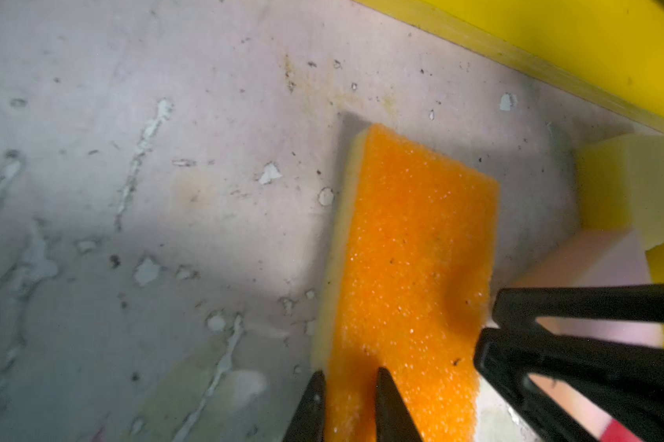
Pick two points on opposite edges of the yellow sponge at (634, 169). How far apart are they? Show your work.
Physical size ≈ 5.9 cm
Edge pixels: (631, 134), (640, 234)
Size in the image = √((640 - 631)² + (234 - 134)²) = 100 px
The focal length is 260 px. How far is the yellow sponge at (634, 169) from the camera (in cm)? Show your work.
Depth = focal length · physical size / size in the image = 260 · 5.9 / 100 = 15.3 cm
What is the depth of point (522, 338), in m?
0.087
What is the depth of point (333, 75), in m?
0.112
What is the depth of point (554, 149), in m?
0.178
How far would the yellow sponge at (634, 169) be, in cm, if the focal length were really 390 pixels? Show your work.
Depth = focal length · physical size / size in the image = 390 · 5.9 / 100 = 23.0 cm
